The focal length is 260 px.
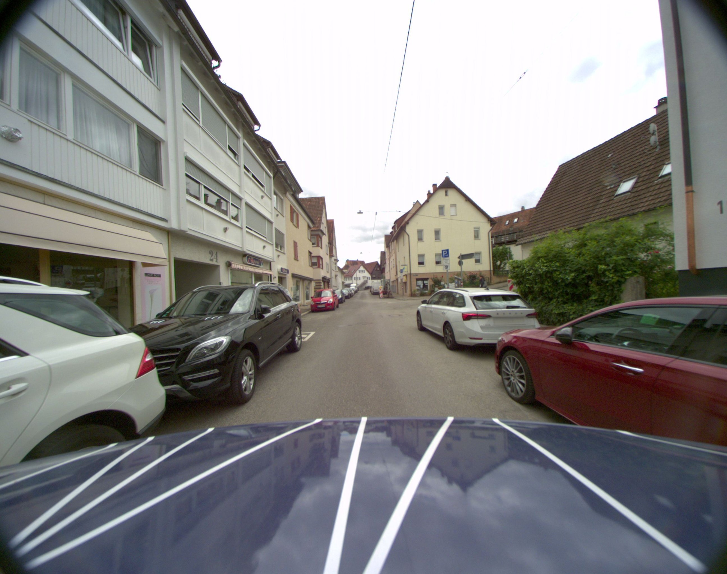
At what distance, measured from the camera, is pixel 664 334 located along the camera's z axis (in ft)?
6.01

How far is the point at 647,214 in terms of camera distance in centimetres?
1202

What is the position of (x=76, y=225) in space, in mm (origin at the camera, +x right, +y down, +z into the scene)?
(-5274, -1172, 4668)

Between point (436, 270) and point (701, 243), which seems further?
point (436, 270)

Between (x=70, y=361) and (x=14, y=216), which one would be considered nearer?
(x=70, y=361)

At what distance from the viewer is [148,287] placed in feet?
21.9

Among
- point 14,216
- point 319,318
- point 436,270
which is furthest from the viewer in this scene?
point 436,270

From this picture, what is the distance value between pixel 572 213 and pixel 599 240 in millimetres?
13647

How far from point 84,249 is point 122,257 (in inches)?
27.0

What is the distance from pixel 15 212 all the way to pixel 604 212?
22.0m

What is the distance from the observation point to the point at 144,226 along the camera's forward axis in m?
6.46

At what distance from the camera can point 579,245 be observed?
22.4 feet

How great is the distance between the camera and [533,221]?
20.7m

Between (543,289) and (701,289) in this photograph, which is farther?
(543,289)

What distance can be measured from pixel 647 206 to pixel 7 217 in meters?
21.0

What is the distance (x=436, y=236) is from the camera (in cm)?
3141

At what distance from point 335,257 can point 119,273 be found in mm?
46681

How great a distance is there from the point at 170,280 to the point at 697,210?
1169 centimetres

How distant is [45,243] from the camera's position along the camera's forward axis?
12.9 feet

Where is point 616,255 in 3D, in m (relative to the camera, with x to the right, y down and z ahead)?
(5.66, -0.77, 5.75)

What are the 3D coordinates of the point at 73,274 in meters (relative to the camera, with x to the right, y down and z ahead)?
(-8.03, -0.43, 7.04)

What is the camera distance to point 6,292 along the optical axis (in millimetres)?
7021

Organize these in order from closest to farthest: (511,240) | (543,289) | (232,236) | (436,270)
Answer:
(543,289), (232,236), (436,270), (511,240)
